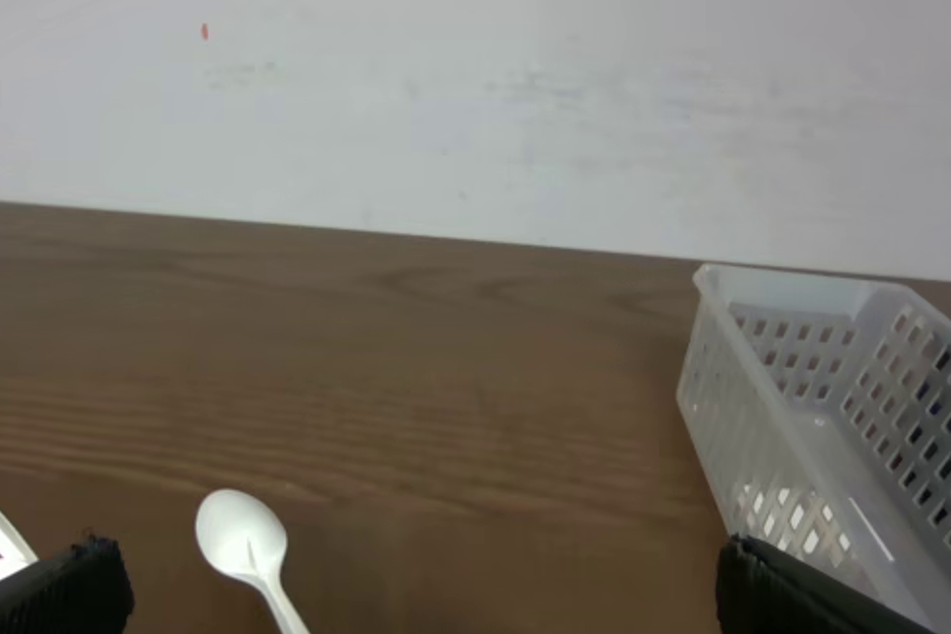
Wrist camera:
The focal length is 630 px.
> Suppose the gripper grabbed at its current spot and missed the spoon seen at (240,531); from the camera's view, was the miss to the right or left of the spoon seen at (240,531)?
Options: right | left
right
> Would the spoon seen at (240,531) survive a crop that discards everything to the left of the gripper?
Options: no | yes
no
> If the image were cropped to keep only x < width / 2, would the part of the white perforated container seen at (858,415) be cut out?
Options: no | yes
yes
